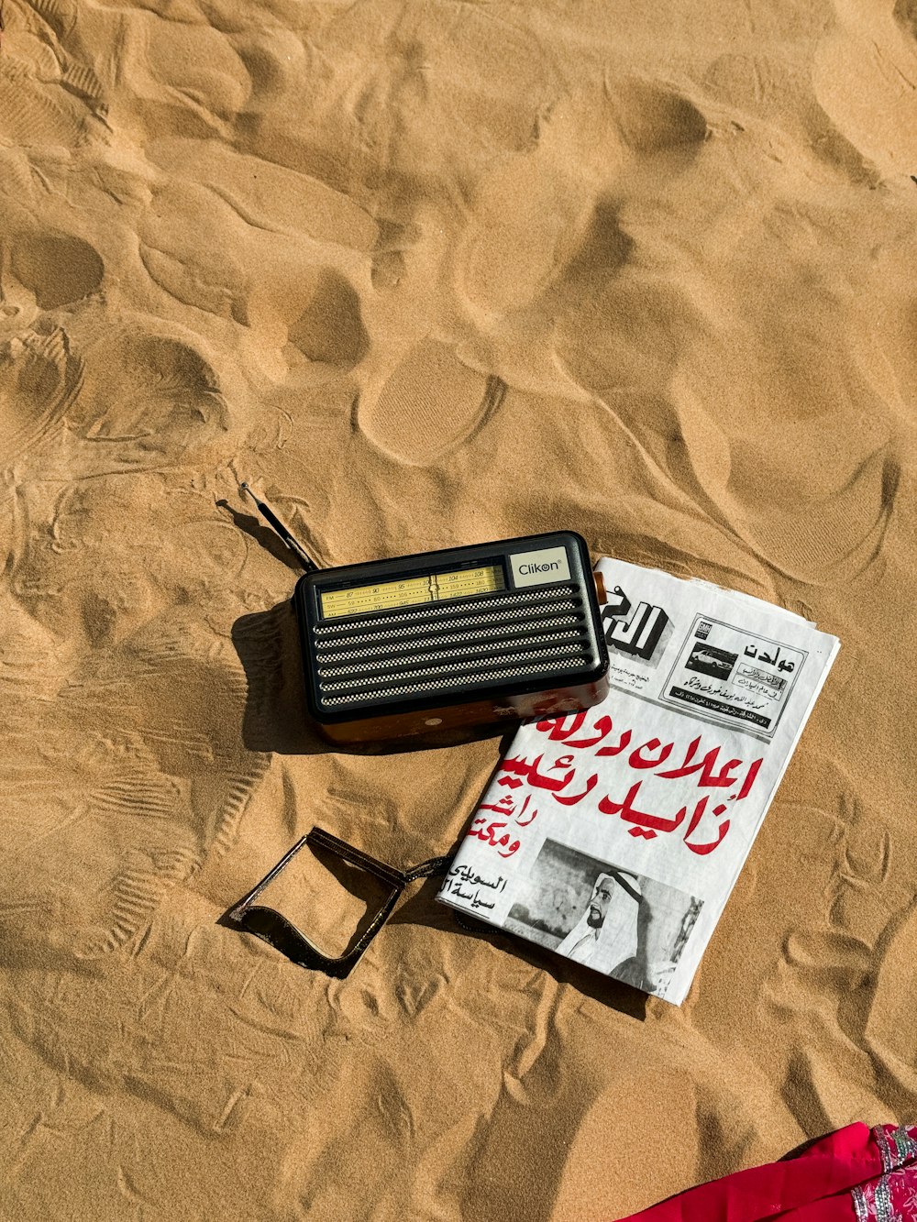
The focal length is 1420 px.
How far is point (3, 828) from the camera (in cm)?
124.7
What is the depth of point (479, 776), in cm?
127.0
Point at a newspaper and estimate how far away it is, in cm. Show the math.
Position in the image: (645, 784)
Edge pixels: (546, 945), (758, 600)
Apparent size = √((758 − 546)² + (945 − 600)²) = 405 px
True size ≈ 36.0 cm
Depth = focal length × true size ÷ apparent size = 1420 × 36.0 ÷ 405 = 126.2 cm
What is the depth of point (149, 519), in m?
1.346
